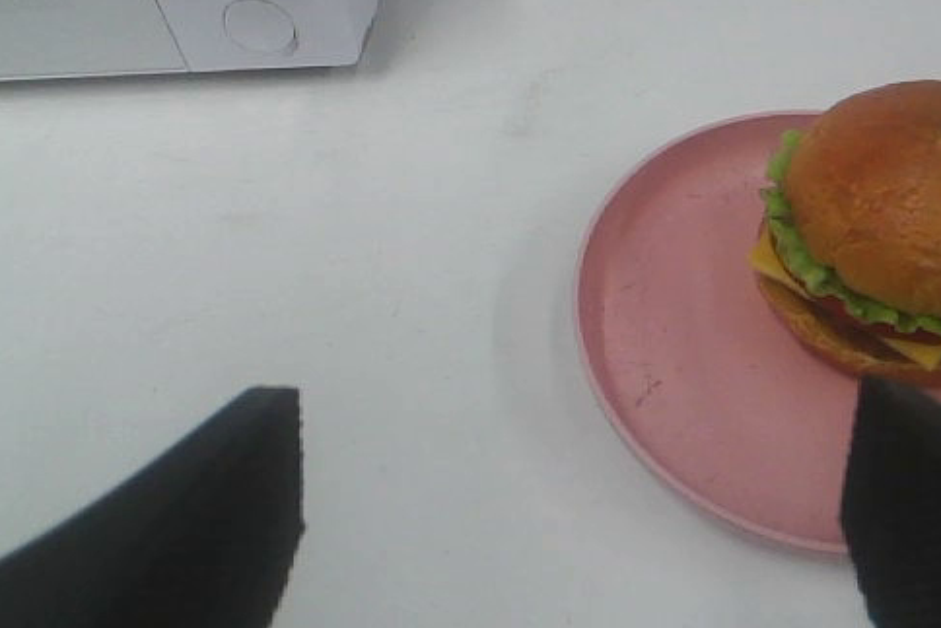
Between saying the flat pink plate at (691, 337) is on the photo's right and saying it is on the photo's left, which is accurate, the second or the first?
The first
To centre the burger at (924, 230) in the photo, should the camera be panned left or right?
Right
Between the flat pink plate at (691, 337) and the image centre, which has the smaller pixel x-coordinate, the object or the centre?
The centre
